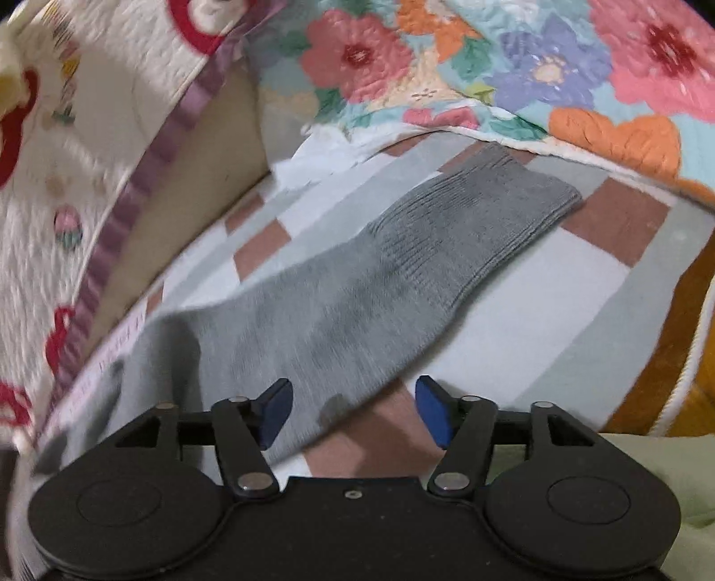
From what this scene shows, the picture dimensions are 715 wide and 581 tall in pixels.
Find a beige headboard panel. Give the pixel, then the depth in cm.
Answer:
[210, 166], 43.9 cm

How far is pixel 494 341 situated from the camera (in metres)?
0.153

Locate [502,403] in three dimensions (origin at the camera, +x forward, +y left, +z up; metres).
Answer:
(0.133, -0.067, -0.043)

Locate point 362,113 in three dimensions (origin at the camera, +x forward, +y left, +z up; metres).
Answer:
(0.396, -0.012, 0.265)

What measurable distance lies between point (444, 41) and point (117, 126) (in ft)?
1.533

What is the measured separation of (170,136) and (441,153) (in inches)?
14.63

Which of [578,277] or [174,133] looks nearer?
[578,277]

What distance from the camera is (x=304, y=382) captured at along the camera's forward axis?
6.90 inches

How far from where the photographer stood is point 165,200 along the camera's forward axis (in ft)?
1.439

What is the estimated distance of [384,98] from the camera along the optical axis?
39.3 centimetres

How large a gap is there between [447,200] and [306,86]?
330 millimetres

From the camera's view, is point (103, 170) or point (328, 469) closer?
point (328, 469)

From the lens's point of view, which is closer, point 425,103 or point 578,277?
point 578,277

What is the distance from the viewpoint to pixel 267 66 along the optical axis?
36.6 centimetres

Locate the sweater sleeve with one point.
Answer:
(402, 268)

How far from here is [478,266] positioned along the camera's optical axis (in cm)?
17.8

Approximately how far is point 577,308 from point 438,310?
0.246 feet

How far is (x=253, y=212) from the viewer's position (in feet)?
1.277

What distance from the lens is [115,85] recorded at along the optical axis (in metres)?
0.291
